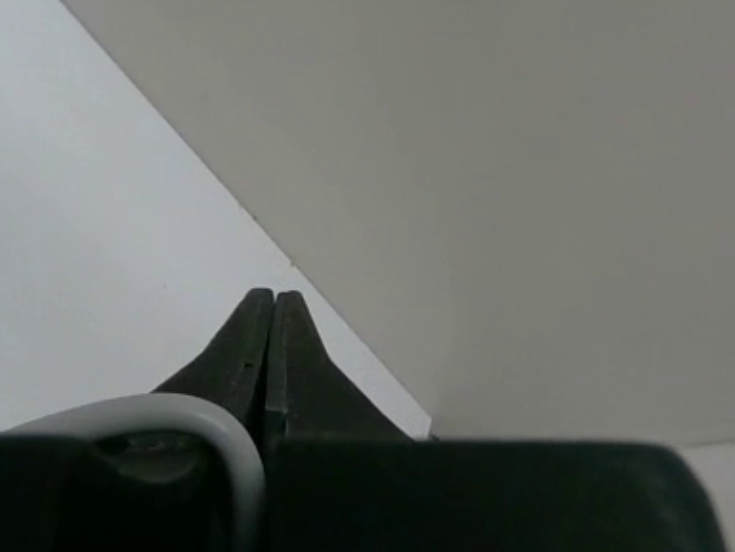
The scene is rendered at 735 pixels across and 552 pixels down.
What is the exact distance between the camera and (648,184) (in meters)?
0.537

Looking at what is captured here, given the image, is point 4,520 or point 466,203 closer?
point 4,520

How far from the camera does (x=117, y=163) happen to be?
57.7cm

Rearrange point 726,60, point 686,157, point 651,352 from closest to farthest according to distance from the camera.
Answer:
point 726,60 → point 686,157 → point 651,352

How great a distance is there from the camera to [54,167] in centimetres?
53.1

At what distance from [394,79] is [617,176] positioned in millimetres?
172

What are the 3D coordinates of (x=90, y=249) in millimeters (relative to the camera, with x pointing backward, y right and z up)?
(-537, -204, 19)

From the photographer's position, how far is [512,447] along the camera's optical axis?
0.035 meters

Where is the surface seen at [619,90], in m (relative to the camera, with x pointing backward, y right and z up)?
(-0.494, 0.164, 0.121)

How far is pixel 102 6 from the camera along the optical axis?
0.567 meters

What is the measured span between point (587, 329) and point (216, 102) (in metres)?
0.364

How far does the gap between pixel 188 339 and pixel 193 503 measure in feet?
1.827

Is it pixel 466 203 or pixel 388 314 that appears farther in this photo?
pixel 388 314

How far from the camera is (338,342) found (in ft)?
2.386

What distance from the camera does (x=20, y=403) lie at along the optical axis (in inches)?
18.30

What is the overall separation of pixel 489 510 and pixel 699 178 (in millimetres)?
540

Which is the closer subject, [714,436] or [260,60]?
[260,60]

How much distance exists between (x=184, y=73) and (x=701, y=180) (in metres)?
0.394

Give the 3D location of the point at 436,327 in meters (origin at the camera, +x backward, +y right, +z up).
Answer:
(-0.711, 0.062, -0.047)

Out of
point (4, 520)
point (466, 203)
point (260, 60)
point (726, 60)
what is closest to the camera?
point (4, 520)

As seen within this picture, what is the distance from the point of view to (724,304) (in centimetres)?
59.0

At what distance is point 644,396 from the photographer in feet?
2.260

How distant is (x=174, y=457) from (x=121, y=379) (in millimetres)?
488
